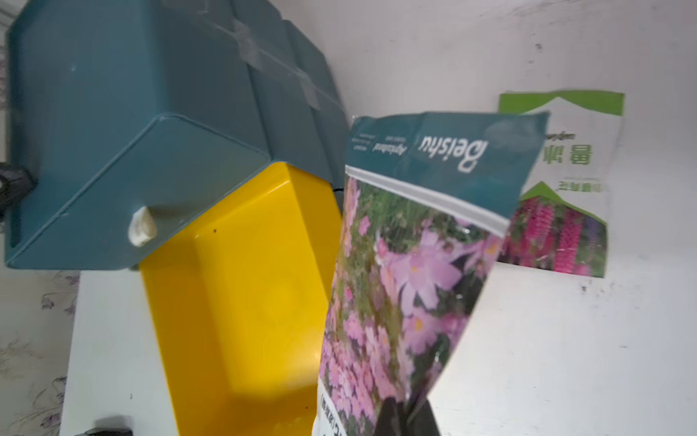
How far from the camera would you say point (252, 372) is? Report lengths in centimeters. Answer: 34.2
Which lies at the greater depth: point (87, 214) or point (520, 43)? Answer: point (520, 43)
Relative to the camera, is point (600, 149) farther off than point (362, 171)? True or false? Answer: true
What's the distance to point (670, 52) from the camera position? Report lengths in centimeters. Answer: 23.8
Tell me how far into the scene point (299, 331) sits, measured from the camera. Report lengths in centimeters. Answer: 31.6
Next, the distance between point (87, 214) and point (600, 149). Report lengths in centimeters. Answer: 37.9
